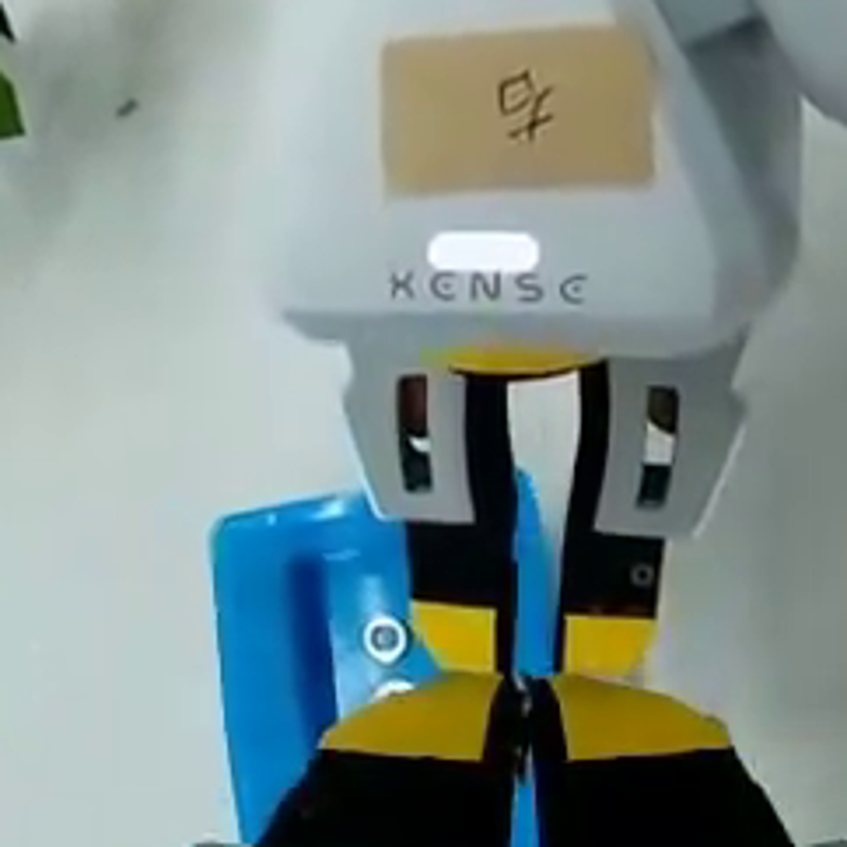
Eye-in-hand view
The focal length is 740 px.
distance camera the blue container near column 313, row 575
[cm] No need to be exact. 29
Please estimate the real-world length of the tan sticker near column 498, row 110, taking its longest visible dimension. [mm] 26
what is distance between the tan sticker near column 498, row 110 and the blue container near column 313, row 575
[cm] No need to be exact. 27
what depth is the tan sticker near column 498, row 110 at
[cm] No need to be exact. 7
